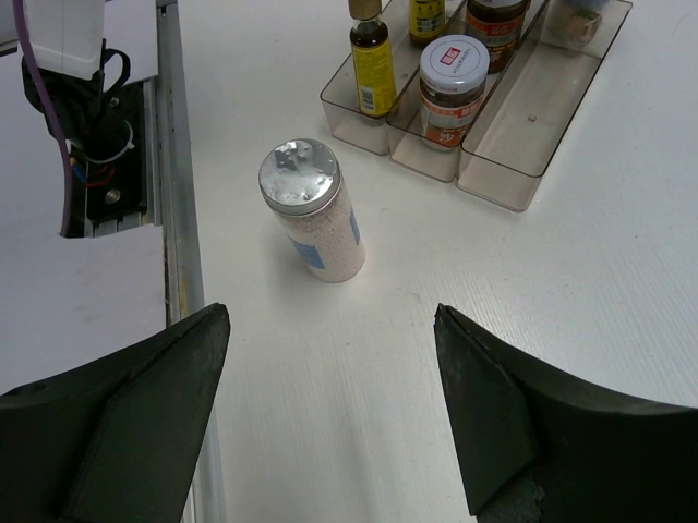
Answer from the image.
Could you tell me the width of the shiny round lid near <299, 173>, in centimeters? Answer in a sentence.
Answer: The physical width of the shiny round lid near <299, 173> comes out to 5.6 cm.
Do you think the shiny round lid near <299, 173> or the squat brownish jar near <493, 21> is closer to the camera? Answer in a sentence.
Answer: Of the shiny round lid near <299, 173> and the squat brownish jar near <493, 21>, the one in front from the camera's view is the shiny round lid.
